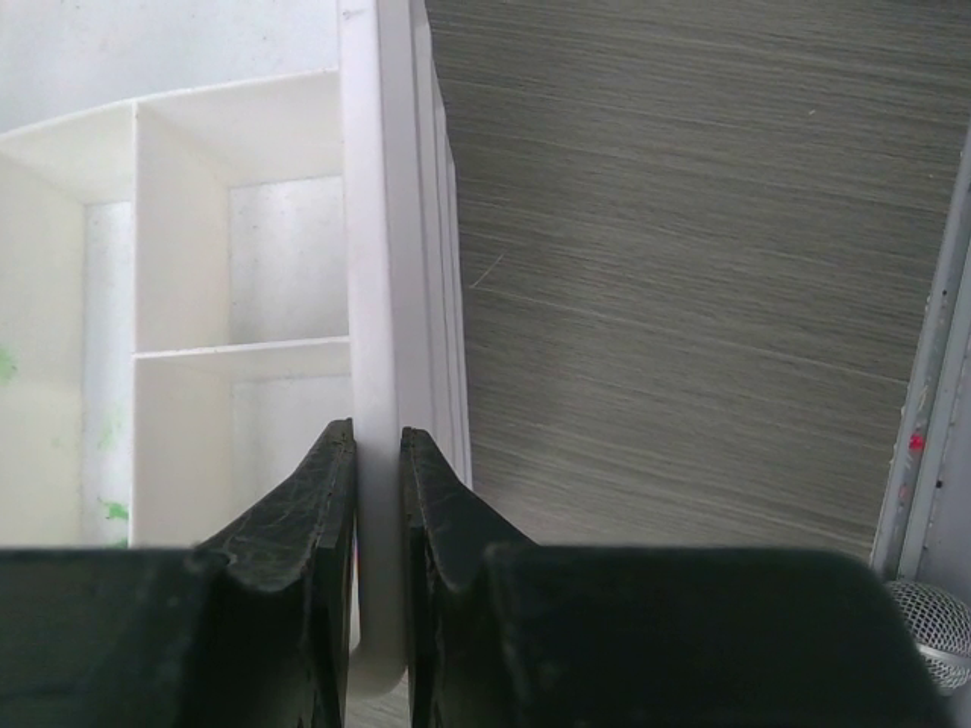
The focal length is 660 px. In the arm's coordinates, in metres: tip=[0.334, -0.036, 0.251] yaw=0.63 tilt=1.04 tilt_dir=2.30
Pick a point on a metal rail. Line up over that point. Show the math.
Metal rail: pixel (945, 302)
Going straight down, the gripper lands at: (453, 456)
Error right in the picture: about 0.269 m
Error up in the picture: about 0.084 m
Picture right, in the arm's axes = (cos(yaw), sin(yaw)) = (cos(0.63), sin(0.63)) = (0.808, 0.589)
Picture up, in the arm's axes = (-sin(yaw), cos(yaw)) = (-0.589, 0.808)
Move = error right * picture right + error up * picture up = 0.269 * (0.808, 0.589) + 0.084 * (-0.589, 0.808) = (0.168, 0.226) m
Goal = tip + move = (0.334, -0.036) + (0.168, 0.226) = (0.502, 0.190) m
Distance to move = sqrt(0.168^2 + 0.226^2) = 0.282 m
Lined up already (within 0.02 m)? 0.282 >= 0.02, so no
